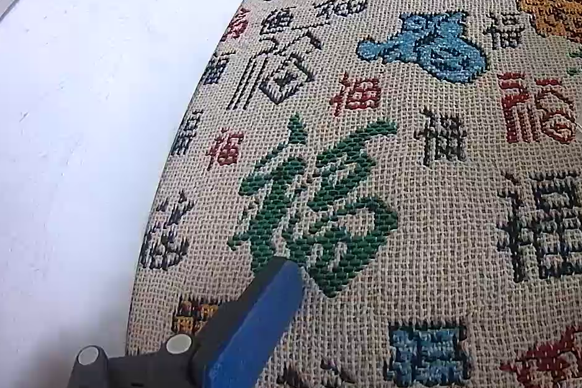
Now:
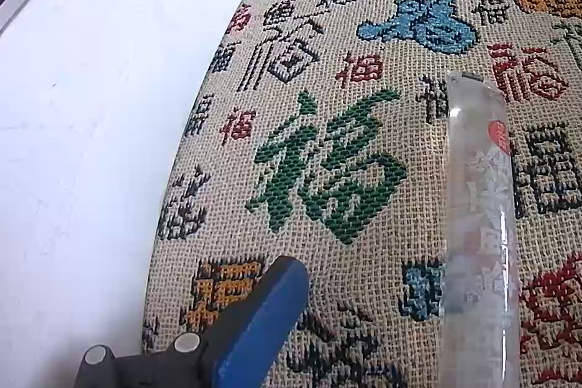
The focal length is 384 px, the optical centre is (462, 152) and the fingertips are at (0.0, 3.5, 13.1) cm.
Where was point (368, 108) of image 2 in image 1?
[361, 142]
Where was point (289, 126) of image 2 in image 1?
[277, 156]
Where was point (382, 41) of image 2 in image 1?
[383, 62]
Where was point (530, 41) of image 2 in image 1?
[544, 70]
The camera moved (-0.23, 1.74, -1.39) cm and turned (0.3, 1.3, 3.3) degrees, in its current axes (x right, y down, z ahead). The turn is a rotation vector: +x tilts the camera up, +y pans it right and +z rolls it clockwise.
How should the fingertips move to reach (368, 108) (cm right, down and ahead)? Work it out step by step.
Same point in image 1: (361, 142)
Lens distortion: small
With the camera's turn undone = (361, 142) rotated by (-0.3, -1.3, -3.3) degrees = (351, 150)
Shift in y = 150 − 108 = 42 px
Pixels from centre = 150 − 152 = -2 px
Depth = (focal length × move down − pixels from centre × move ahead) ÷ shift = (384 × 1.74 − (-2) × (-1.39)) ÷ 42 = (668.16 − 2.78) ÷ 42 = 665.38 ÷ 42 = 15.8 cm
Right of the camera ≈ -4.0 cm
Down from the camera ≈ -1.9 cm
Offset = (right, down, depth) − fingertips = (-4.0, -1.9, 15.8) − (0.0, 3.5, 13.1) = (-4.0, -5.4, 2.7) cm
If I closed now, would that point be between the fingertips? no
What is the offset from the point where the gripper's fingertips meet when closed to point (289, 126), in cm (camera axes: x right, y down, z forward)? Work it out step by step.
Same point in image 1: (277, 156)
Lens distortion: too large to triangulate
Estimated depth ≈ 15.0 cm
Right of the camera ≈ -7.3 cm
Down from the camera ≈ -1.1 cm
Offset = (right, down, depth) − fingertips = (-7.3, -1.1, 15.0) − (0.0, 3.5, 13.1) = (-7.3, -4.6, 1.9) cm
If I closed now, would that point be between the fingertips? no
